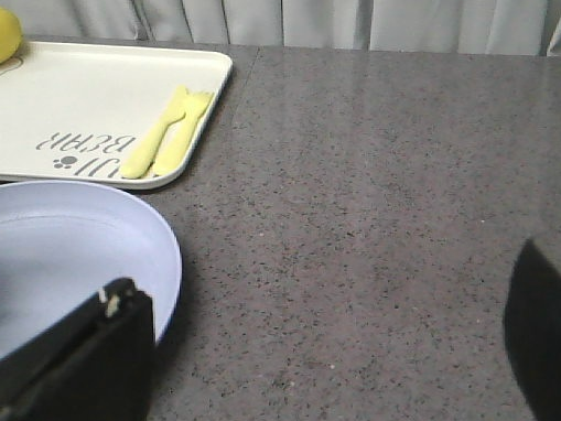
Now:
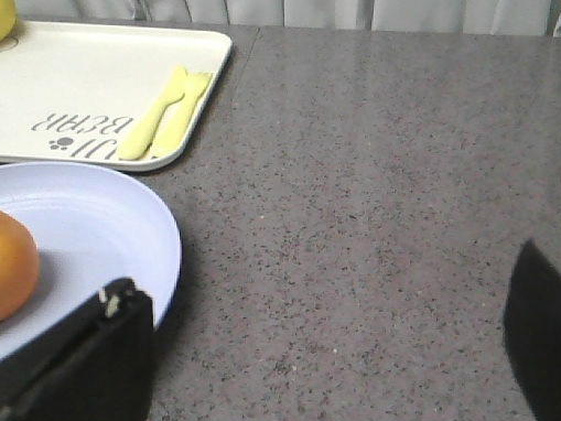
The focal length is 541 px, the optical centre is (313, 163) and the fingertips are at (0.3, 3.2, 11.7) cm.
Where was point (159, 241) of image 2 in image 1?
[160, 258]
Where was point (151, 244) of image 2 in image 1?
[152, 261]
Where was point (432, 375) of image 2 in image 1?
[428, 390]
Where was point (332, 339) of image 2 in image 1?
[329, 355]
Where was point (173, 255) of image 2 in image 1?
[174, 272]
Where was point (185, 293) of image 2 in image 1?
[186, 310]
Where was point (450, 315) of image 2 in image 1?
[445, 331]
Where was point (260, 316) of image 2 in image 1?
[259, 332]
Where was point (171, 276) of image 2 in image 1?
[171, 293]
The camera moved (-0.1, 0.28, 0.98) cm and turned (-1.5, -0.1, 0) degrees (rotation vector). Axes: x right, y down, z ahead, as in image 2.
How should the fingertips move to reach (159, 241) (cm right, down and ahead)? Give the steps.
Same point in image 1: (160, 258)
Lens distortion: small
Without the rotation = (160, 258) rotated by (1.5, 0.1, 0) degrees = (162, 243)
Parallax in x = 162 − 159 = 3 px, too small to triangulate
Depth by eye ≈ 35.3 cm
Right of the camera = (x − centre x) × depth / focal length = (159 − 313) × 35.3 / 541 = -10.0 cm
Down from the camera = (y − centre y) × depth / focal length = (241 − 163) × 35.3 / 541 = 5.1 cm
From the fingertips = (right, down, depth) − fingertips = (-10.0, 5.1, 35.3) − (0.3, 3.2, 11.7) = (-10.3, 1.9, 23.6) cm
Would closing now pinch that exact spot? no
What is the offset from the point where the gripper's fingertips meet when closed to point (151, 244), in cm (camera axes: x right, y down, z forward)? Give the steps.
Same point in image 1: (152, 261)
Lens distortion: small
Without the rotation = (152, 261) rotated by (1.5, 0.1, 0) degrees = (154, 246)
Parallax in x = 154 − 151 = 3 px, too small to triangulate
Depth by eye ≈ 35.7 cm
Right of the camera = (x − centre x) × depth / focal length = (151 − 313) × 35.7 / 541 = -10.7 cm
Down from the camera = (y − centre y) × depth / focal length = (244 − 163) × 35.7 / 541 = 5.3 cm
From the fingertips = (right, down, depth) − fingertips = (-10.7, 5.3, 35.7) − (0.3, 3.2, 11.7) = (-11.0, 2.1, 24.0) cm
Would closing now pinch that exact spot? no
